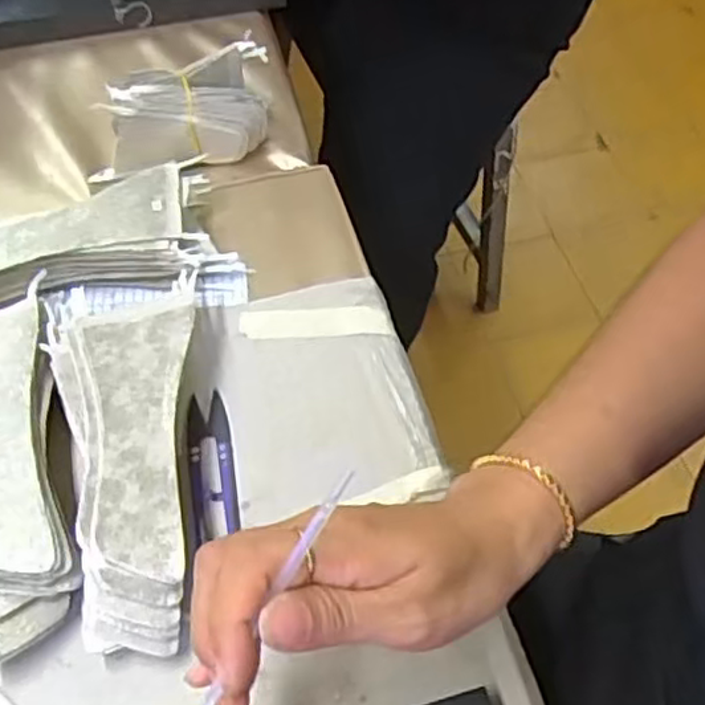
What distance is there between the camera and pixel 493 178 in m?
1.204

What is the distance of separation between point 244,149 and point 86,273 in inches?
6.02

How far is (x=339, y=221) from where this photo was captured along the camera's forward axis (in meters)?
0.540

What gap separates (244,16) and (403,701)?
53.1 cm

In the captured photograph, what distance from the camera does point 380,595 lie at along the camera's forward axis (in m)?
0.295

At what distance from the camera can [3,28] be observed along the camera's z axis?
633 mm

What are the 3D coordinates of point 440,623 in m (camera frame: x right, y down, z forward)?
(0.030, 0.095, 0.302)

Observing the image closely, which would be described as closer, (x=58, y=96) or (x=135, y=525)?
(x=135, y=525)

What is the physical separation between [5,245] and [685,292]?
0.357m

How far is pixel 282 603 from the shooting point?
281 millimetres

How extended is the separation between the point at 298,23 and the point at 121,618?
0.809 m

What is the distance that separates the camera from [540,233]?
153.4 centimetres

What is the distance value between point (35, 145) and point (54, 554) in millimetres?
330

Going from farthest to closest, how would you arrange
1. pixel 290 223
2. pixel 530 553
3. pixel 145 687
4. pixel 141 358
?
pixel 290 223 > pixel 141 358 > pixel 145 687 > pixel 530 553

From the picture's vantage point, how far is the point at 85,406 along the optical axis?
0.415 m

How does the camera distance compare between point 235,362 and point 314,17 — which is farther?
point 314,17

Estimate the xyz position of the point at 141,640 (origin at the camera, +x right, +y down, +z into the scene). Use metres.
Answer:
(-0.093, 0.126, 0.370)

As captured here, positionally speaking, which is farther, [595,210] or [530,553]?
[595,210]

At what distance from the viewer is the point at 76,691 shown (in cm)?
37.0

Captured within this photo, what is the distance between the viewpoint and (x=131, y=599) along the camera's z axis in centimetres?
37.1

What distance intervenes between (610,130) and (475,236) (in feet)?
2.700

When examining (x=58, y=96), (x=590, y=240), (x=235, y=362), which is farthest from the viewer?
(x=590, y=240)

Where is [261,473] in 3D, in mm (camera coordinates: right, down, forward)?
(-47, 62, 436)
